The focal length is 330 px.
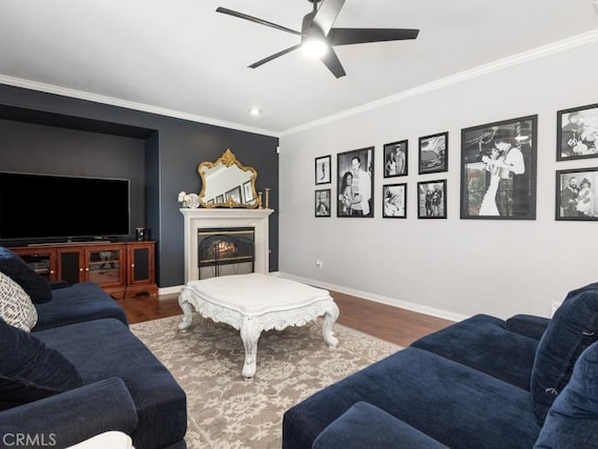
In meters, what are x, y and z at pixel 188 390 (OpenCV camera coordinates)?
(-0.74, 1.11, 2.20)

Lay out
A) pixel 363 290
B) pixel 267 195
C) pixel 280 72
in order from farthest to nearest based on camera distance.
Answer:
pixel 267 195, pixel 363 290, pixel 280 72

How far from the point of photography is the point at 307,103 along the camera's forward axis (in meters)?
4.56

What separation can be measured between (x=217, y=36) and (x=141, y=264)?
3275mm

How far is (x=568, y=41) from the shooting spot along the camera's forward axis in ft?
9.60

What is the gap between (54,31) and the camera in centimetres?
271

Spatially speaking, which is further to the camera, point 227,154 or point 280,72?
point 227,154

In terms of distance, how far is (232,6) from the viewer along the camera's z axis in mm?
2456

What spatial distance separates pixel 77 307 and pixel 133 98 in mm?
3013

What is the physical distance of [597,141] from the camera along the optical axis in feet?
9.20

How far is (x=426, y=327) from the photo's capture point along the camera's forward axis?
11.4 ft

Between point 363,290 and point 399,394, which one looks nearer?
point 399,394

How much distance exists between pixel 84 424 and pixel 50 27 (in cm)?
312

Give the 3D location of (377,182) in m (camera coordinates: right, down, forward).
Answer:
(1.06, -0.57, 4.51)

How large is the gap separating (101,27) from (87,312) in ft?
7.45

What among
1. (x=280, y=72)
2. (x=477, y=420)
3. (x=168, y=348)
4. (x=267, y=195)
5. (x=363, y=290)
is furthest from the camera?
(x=267, y=195)

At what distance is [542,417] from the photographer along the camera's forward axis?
3.61ft

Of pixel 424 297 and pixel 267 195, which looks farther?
pixel 267 195

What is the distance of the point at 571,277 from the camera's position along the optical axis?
9.71 ft

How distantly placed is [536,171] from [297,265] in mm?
3709

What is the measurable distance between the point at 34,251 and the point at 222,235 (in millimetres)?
2440

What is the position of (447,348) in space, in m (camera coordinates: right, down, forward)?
(0.79, 0.66, 1.80)

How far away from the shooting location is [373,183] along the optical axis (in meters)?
4.55
